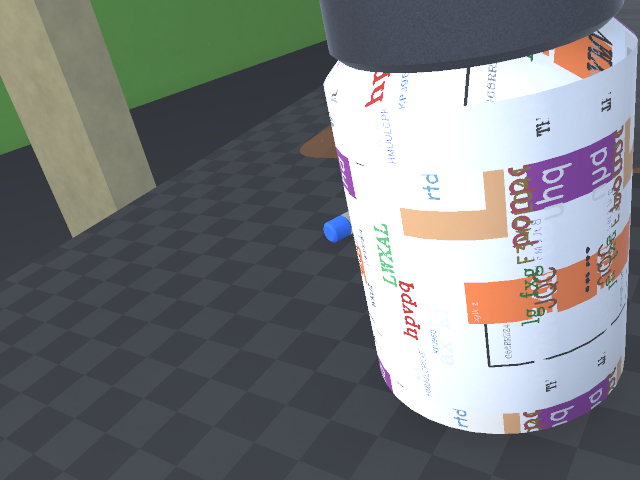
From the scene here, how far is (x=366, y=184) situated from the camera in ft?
0.41

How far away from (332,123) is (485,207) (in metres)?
0.04

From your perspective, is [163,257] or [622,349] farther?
[163,257]

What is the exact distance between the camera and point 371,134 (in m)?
0.12

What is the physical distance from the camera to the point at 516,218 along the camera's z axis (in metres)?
0.11

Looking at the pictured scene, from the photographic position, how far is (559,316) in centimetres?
12.4

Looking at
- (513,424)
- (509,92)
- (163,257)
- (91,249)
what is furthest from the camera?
(91,249)

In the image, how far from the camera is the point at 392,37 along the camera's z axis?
105mm

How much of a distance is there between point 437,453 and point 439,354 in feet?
0.09

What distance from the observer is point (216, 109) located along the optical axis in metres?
2.80

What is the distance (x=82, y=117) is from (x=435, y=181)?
51.20 inches

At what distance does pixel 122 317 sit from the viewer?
0.743ft

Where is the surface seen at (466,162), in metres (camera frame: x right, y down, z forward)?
(0.025, -0.013, 0.109)

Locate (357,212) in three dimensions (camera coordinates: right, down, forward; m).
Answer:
(0.008, -0.006, 0.134)

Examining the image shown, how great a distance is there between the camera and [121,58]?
3.04 metres

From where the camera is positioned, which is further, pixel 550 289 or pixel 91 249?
pixel 91 249

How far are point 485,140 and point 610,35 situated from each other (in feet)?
0.10

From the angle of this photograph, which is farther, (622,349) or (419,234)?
(622,349)

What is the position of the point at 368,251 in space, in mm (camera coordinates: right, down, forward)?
(11, 2, 136)

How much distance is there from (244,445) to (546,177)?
0.329 feet

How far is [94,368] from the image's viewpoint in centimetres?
20.2

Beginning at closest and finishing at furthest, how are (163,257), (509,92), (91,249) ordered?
(509,92) → (163,257) → (91,249)

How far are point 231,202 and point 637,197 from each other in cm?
17.3
